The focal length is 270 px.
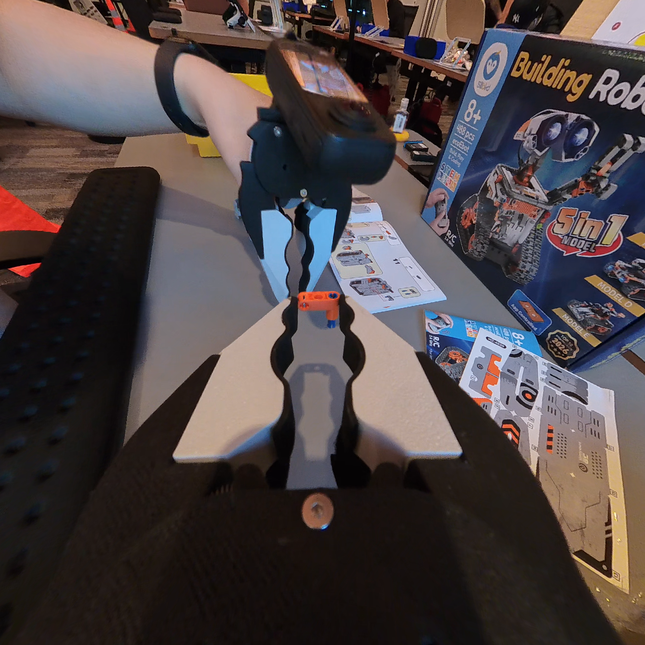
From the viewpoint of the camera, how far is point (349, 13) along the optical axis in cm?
341.6

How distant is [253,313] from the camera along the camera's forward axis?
29.4cm

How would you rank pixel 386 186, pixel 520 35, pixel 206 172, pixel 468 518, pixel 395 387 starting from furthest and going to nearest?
1. pixel 386 186
2. pixel 206 172
3. pixel 520 35
4. pixel 395 387
5. pixel 468 518

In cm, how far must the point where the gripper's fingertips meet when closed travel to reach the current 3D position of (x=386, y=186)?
48.7

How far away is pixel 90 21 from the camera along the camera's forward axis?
226 mm

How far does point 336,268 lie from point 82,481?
0.995 feet

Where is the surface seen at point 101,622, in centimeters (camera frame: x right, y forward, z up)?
(-3.1, 3.8, -4.3)

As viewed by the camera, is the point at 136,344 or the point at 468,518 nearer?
the point at 468,518

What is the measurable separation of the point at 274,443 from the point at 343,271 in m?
0.30

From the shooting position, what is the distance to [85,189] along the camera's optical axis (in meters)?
0.39

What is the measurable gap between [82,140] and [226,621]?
3.34m

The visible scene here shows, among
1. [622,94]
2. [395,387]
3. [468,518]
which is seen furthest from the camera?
[622,94]

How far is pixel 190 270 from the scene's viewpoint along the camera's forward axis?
32.8 cm

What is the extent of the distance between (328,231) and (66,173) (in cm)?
259.1

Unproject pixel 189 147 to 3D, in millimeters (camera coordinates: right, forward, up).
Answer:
(-283, 576, 373)

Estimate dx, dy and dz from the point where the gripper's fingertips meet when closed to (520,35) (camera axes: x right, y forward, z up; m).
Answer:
(0.199, 0.117, 0.273)

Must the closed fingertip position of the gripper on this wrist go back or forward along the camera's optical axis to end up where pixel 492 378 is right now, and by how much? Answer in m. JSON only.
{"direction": "forward", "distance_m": 0.112}

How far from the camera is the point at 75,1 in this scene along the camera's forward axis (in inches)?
169.17

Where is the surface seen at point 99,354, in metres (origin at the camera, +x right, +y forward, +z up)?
(-0.182, 0.221, -0.026)

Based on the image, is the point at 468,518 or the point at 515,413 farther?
the point at 515,413

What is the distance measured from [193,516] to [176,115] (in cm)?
30.6

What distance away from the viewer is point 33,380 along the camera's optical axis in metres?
0.20

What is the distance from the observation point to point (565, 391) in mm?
263

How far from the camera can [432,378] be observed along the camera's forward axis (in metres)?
0.08

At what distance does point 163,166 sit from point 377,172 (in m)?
0.53

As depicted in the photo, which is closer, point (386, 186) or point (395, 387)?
point (395, 387)

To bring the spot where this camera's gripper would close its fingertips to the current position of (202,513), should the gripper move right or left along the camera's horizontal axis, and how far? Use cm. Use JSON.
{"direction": "left", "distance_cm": 2.0}
